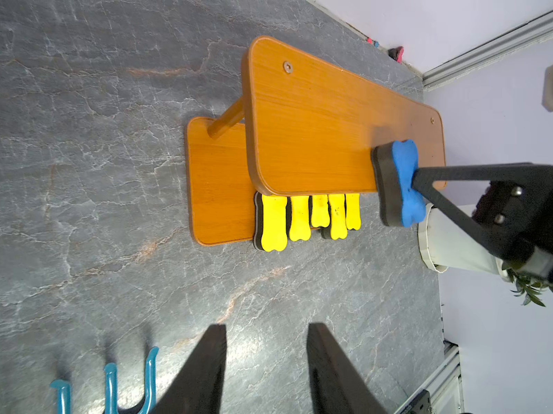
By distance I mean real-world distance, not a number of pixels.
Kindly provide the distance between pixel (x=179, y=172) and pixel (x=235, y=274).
12.8 cm.

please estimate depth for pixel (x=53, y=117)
18.5 cm.

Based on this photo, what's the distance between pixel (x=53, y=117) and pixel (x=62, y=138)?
1.7 cm.

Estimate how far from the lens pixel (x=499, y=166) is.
17.4 cm.

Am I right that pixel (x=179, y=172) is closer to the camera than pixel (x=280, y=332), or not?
Yes.

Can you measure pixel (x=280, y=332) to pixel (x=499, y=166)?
27.7 cm.

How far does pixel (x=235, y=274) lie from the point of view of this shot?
27.9 cm.

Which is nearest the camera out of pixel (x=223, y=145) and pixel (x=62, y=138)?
Pixel (x=62, y=138).

